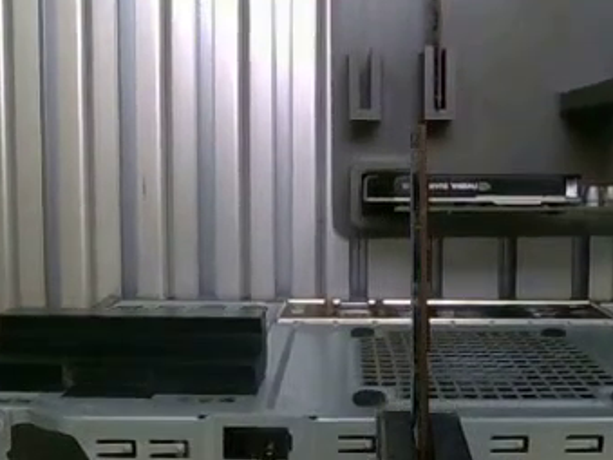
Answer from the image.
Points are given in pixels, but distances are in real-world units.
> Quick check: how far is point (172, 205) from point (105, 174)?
Approx. 1.5in
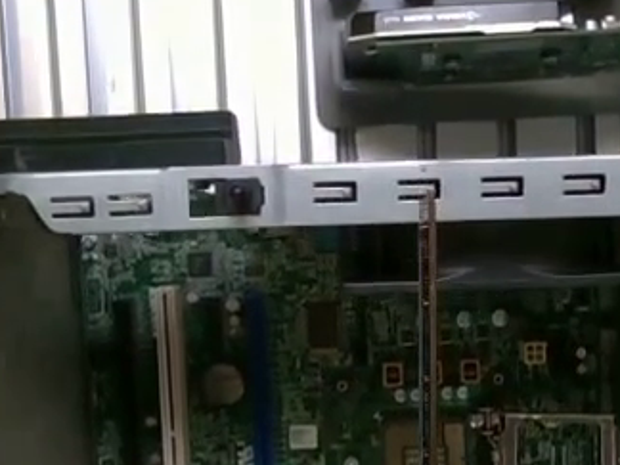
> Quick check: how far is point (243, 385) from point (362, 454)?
Approx. 2.6in
